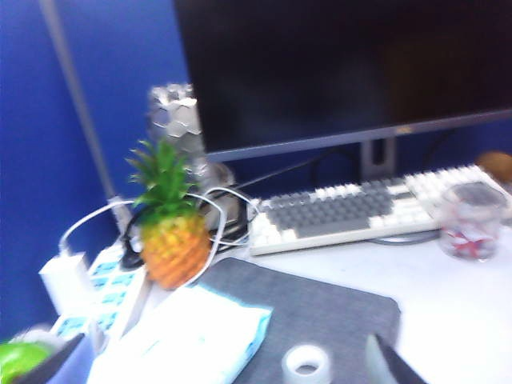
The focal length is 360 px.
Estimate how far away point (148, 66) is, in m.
0.654
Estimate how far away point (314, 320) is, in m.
0.425
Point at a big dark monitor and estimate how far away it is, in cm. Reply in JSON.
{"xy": [290, 75], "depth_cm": 51.9}
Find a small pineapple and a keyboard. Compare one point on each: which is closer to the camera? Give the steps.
Small pineapple: pixel (174, 236), depth ≈ 50.7 cm
Keyboard: pixel (398, 206), depth ≈ 60.8 cm
Depths: 50.7 < 60.8
Closer: small pineapple
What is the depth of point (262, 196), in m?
0.722
